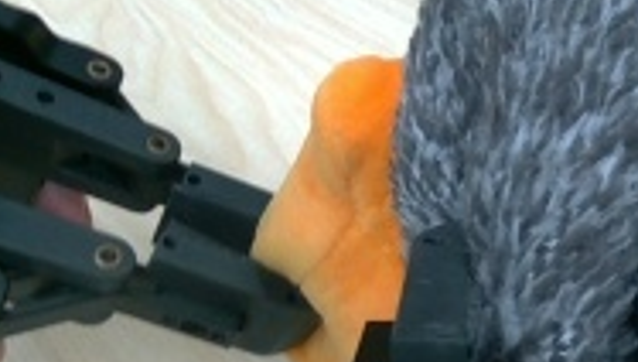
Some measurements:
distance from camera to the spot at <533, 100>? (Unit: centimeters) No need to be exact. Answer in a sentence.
From the viewpoint of this photo, the spot at <533, 100> is 8 centimeters away.

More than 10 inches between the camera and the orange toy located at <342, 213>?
No.

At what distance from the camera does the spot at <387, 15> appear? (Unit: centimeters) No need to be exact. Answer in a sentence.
The spot at <387, 15> lies at roughly 34 centimeters from the camera.

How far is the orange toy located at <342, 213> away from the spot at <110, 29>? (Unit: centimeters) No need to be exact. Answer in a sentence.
The direct distance between the orange toy located at <342, 213> and the spot at <110, 29> works out to 23 centimeters.

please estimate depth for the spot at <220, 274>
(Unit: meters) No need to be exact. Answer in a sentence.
From where the picture was taken, the spot at <220, 274> is about 0.18 meters away.

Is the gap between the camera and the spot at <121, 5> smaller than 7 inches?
No.

